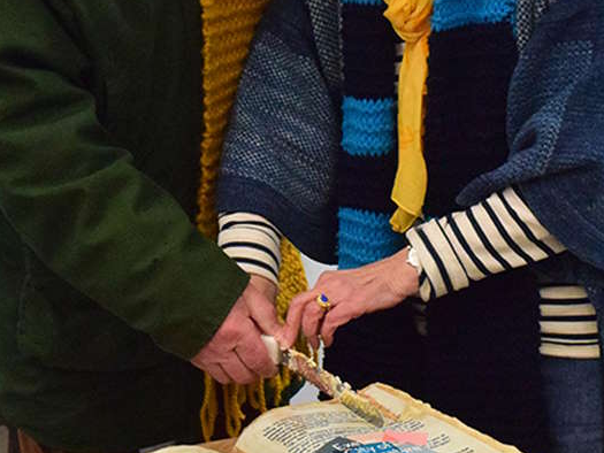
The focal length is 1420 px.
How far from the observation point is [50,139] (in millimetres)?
1643

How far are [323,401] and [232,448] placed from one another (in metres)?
0.12

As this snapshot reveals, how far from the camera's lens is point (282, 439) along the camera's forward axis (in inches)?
56.8

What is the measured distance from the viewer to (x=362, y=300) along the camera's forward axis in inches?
65.0

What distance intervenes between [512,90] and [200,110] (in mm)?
438

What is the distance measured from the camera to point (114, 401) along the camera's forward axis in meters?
1.92

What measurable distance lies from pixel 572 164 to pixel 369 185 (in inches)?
11.1

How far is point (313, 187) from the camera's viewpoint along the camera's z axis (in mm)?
1807

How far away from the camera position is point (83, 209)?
165cm

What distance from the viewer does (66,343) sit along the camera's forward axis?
1.86 m

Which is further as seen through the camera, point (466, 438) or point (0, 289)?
point (0, 289)

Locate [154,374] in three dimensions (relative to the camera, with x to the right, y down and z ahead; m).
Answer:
(-0.20, 0.20, 1.94)

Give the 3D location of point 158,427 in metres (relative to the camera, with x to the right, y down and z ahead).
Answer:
(-0.20, 0.27, 1.97)

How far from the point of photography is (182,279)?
1637 mm

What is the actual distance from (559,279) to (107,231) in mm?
541

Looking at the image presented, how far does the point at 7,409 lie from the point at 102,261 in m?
0.40

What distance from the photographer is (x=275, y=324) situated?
1.69 metres

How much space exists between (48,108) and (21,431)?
538 millimetres

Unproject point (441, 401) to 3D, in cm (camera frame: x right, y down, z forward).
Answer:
(17, 22, 180)

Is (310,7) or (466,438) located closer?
(466,438)
